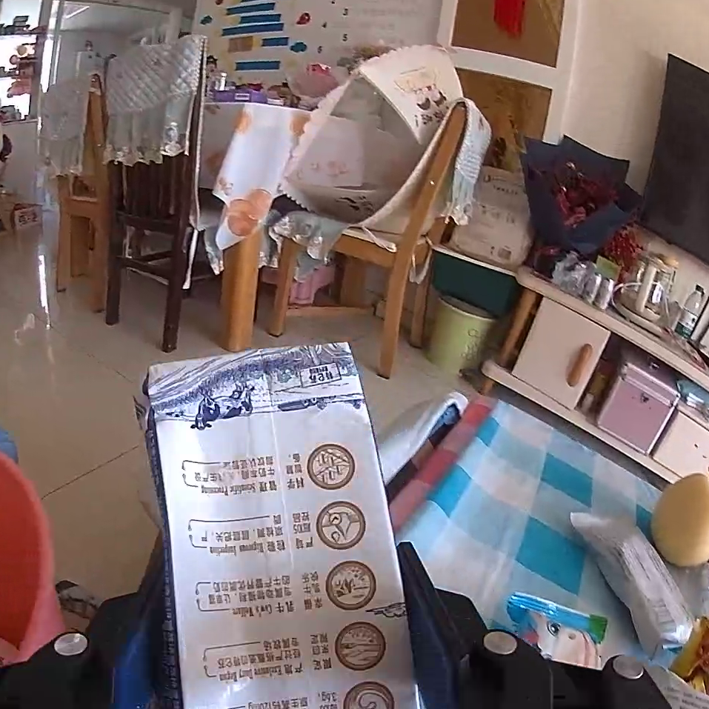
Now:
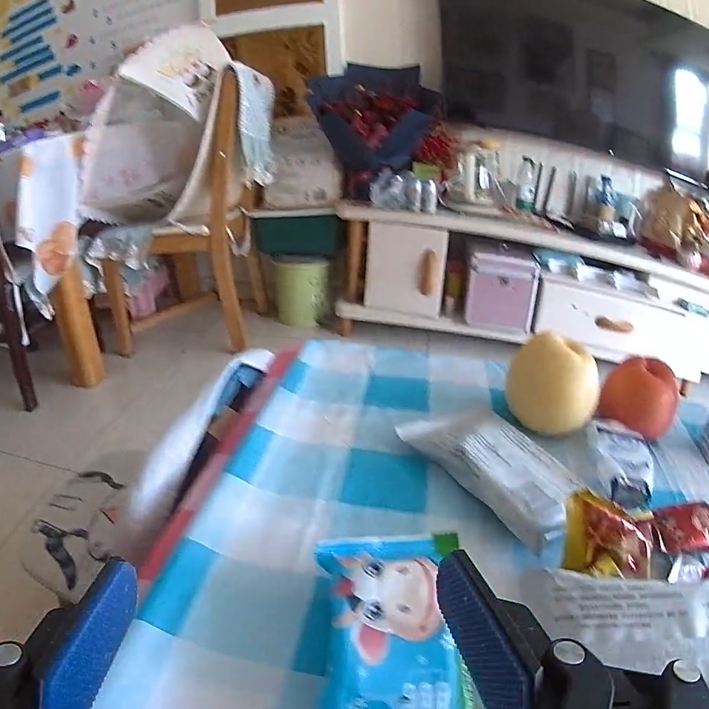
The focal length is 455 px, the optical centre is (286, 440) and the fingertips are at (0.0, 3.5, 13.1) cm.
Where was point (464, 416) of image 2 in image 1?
[619, 522]
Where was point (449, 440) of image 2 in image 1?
[610, 539]
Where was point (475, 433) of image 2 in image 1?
[628, 541]
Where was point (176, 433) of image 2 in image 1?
[389, 447]
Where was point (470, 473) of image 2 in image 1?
[621, 574]
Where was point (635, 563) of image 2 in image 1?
out of view
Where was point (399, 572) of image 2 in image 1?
[569, 637]
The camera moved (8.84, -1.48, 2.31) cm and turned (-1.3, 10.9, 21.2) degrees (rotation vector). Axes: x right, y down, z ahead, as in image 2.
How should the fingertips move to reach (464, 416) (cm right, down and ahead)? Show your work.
In image 1: (619, 522)
Lens distortion: too large to triangulate
Estimated depth ≈ 33.7 cm
Right of the camera ≈ 14.0 cm
Down from the camera ≈ -1.8 cm
From the fingertips = (right, down, depth) - fingertips = (14.0, -1.8, 33.7) - (0.0, 3.5, 13.1) = (14.0, -5.3, 20.6) cm
Between the fingers? no
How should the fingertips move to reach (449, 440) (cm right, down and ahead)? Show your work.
In image 1: (610, 539)
Lens distortion: too large to triangulate
Estimated depth ≈ 28.7 cm
Right of the camera ≈ 10.8 cm
Down from the camera ≈ 0.0 cm
From the fingertips = (right, down, depth) - fingertips = (10.8, 0.0, 28.7) - (0.0, 3.5, 13.1) = (10.8, -3.5, 15.6) cm
Between the fingers? no
